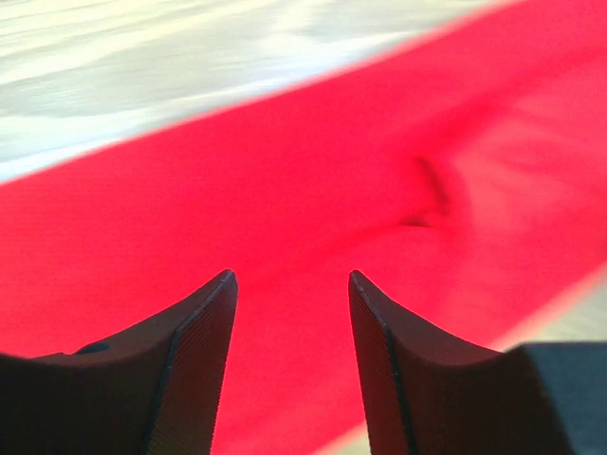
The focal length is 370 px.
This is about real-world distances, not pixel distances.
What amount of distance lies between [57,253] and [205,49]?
13.3 centimetres

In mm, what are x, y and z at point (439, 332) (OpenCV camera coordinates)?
(31, 23, 85)

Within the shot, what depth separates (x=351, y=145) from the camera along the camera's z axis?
22.4 cm

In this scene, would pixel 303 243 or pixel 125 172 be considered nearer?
pixel 125 172

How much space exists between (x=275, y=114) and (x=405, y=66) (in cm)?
9.0

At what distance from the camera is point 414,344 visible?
75 millimetres

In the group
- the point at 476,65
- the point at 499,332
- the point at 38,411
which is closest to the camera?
the point at 38,411

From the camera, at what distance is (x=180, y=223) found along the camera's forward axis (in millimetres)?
205

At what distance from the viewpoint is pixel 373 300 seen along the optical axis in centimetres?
10.9

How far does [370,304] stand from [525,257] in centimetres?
22.9

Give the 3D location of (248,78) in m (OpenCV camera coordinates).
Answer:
(-0.033, -0.088, 0.210)

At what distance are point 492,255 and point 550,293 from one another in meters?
0.074

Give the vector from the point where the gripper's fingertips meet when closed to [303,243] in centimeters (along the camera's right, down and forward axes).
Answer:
(0.5, -1.2, 7.6)

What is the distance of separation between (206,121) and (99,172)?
0.202ft

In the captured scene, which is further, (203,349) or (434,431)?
(203,349)

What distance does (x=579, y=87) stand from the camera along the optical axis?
27.5cm

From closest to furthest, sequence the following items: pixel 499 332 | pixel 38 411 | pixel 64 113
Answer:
pixel 38 411
pixel 64 113
pixel 499 332

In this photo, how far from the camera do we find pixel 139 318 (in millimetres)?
205

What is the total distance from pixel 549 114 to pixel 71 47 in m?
0.310

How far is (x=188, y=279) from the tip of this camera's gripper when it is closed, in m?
0.087

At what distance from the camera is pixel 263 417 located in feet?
0.783

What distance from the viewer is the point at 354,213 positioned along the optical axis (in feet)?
0.758

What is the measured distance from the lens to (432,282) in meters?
0.257

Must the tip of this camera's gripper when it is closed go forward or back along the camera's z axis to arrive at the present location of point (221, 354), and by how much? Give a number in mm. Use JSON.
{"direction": "back", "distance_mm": 29}

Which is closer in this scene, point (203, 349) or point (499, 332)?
point (203, 349)

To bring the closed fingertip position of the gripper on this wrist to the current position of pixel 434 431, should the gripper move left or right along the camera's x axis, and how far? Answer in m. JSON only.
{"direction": "right", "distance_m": 0.026}

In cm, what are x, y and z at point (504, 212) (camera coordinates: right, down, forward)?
(14.3, -1.4, 26.7)
